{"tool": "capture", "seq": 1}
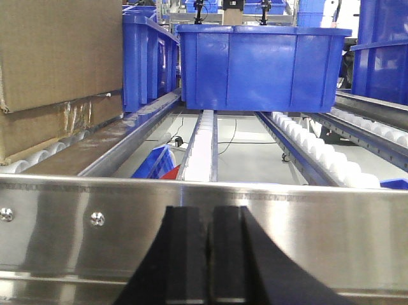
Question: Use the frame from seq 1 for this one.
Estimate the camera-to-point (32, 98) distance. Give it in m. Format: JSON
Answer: {"result_m": 0.32}

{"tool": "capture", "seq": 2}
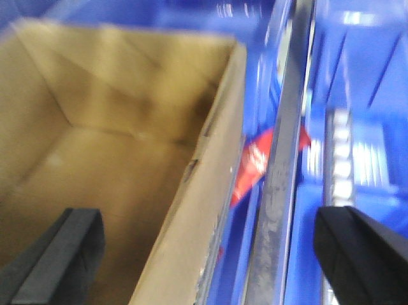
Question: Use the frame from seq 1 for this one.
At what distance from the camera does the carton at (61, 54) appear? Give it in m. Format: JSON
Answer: {"result_m": 0.36}

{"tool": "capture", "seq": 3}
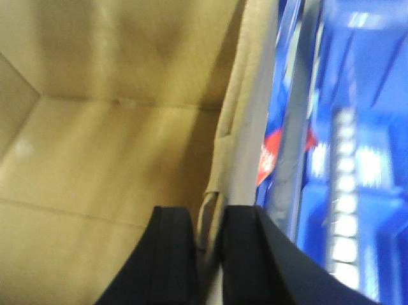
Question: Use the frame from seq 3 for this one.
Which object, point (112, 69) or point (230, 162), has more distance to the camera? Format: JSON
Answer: {"result": "point (112, 69)"}

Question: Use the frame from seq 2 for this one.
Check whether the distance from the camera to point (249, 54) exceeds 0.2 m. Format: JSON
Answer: {"result": true}

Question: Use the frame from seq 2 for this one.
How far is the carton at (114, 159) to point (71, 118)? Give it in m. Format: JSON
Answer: {"result_m": 0.12}

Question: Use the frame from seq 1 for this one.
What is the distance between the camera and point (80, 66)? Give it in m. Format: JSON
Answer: {"result_m": 0.41}

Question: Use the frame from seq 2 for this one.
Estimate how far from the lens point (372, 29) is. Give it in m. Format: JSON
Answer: {"result_m": 0.42}

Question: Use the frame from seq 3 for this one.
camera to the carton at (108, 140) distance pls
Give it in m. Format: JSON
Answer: {"result_m": 0.36}

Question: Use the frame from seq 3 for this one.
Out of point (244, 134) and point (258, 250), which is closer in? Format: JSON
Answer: {"result": "point (258, 250)"}

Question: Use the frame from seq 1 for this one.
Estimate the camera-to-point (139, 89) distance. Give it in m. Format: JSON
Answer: {"result_m": 0.66}

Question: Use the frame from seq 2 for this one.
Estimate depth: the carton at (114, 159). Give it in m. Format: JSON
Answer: {"result_m": 0.50}

